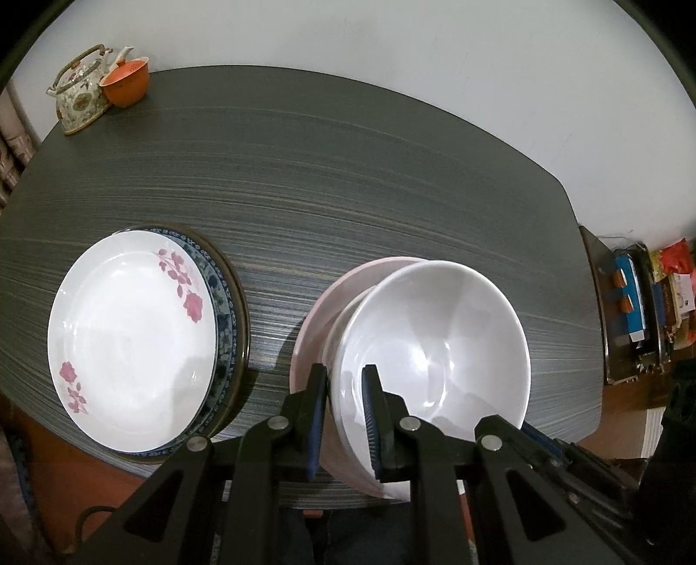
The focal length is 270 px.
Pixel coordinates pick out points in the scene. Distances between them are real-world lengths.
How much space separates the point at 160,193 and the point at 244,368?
0.198 m

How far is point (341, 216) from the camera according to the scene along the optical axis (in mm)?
251

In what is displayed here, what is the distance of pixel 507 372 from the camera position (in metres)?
0.134

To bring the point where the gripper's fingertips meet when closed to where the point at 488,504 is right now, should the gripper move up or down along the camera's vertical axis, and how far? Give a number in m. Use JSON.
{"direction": "down", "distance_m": 0.018}

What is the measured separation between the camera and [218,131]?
0.244 meters

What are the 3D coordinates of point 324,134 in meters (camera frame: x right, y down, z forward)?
(-0.026, -0.197, 0.280)

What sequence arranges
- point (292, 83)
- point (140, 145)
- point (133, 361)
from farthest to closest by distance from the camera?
point (292, 83) → point (140, 145) → point (133, 361)

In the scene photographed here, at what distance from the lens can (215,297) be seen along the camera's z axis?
6.80 inches

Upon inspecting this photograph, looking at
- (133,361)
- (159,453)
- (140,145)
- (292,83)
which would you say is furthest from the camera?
(292,83)

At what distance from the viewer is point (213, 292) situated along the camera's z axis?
6.83 inches

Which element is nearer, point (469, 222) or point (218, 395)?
point (218, 395)

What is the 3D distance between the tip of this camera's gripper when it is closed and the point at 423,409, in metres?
0.071

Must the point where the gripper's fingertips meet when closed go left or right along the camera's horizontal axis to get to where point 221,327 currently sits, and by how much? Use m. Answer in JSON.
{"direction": "left", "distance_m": 0.085}

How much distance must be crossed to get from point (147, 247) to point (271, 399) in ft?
0.510

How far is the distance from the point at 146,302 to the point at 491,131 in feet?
1.965

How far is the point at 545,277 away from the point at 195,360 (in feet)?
1.451

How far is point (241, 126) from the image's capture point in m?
0.254

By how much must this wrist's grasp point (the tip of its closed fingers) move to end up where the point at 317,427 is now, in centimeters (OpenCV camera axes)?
(-0.9, 0.7, -5.1)

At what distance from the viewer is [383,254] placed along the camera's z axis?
0.822ft

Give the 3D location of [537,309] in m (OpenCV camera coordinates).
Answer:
(0.258, 0.014, 0.296)

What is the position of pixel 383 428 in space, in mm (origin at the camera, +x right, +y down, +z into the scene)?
(11, 40, 75)

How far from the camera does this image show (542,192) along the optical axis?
0.402 meters

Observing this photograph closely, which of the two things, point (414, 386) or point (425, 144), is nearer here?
point (414, 386)

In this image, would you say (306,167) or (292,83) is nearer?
(306,167)

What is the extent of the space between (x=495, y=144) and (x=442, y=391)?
1.598 ft

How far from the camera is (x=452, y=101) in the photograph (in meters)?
0.354

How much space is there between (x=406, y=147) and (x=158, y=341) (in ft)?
1.159
